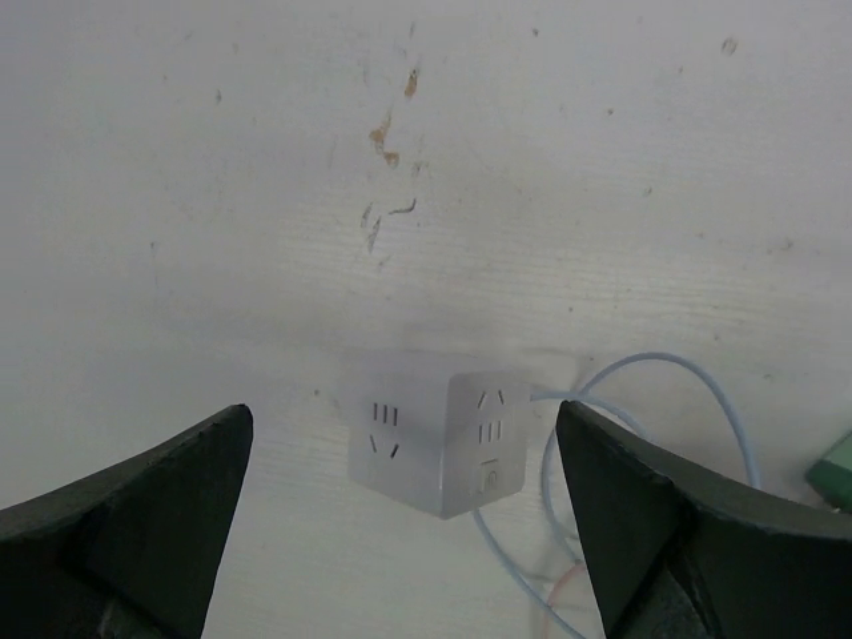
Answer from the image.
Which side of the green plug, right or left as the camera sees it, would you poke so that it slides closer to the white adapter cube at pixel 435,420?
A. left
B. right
B
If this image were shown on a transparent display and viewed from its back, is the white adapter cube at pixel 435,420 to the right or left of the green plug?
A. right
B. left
A
